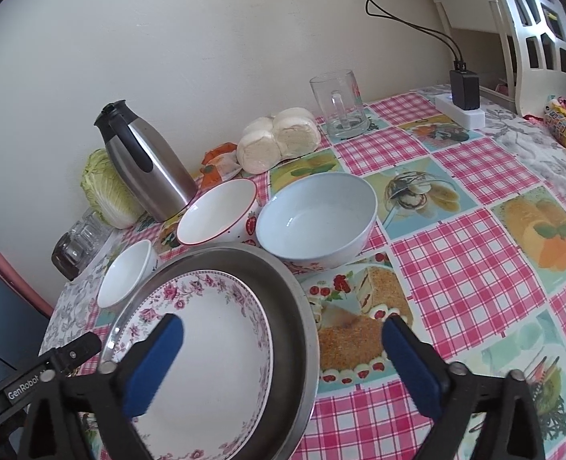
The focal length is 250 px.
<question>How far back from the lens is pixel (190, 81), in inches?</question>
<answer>About 19.0 inches</answer>
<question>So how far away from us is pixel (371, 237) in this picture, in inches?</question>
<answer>About 9.4 inches</answer>
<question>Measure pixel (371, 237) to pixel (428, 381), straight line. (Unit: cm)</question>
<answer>About 18.9 centimetres</answer>
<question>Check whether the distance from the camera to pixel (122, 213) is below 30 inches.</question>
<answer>Yes</answer>
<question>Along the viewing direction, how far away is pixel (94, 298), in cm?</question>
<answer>About 39.5 centimetres</answer>
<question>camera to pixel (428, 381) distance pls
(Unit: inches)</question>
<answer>About 2.3 inches</answer>
